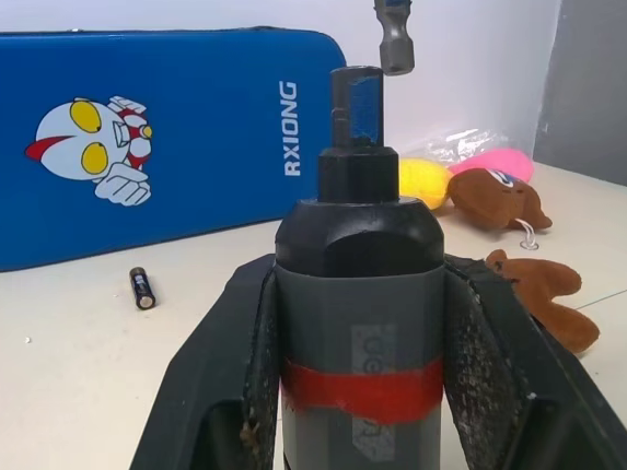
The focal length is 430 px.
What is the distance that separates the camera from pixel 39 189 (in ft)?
1.199

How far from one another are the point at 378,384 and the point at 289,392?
0.066ft

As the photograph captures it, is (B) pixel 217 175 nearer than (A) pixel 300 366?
No

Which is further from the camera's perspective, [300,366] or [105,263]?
[105,263]

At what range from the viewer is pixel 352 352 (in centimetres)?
7.9

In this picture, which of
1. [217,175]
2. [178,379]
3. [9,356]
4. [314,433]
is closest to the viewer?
[178,379]

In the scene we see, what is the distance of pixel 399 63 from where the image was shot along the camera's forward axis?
86 mm

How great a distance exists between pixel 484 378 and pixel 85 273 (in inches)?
15.01

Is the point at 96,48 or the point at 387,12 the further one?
the point at 96,48

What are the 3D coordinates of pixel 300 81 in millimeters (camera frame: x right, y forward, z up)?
(-13, 434, 156)

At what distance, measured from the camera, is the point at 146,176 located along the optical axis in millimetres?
400

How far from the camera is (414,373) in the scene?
0.081 m

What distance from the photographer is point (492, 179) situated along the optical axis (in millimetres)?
445

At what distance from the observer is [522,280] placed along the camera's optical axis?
0.874ft

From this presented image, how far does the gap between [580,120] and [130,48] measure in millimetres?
737

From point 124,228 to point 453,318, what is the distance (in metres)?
0.387

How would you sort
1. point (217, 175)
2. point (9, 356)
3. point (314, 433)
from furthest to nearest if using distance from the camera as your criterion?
point (217, 175), point (9, 356), point (314, 433)

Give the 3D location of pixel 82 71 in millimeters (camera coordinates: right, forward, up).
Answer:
(-191, 352, 136)

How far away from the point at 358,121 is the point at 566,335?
0.744 feet

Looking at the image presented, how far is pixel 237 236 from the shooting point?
0.445 meters

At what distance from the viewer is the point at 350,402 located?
81mm

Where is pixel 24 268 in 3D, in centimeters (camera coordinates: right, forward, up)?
(-25.6, 38.2, -3.0)

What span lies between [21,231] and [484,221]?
0.429 meters
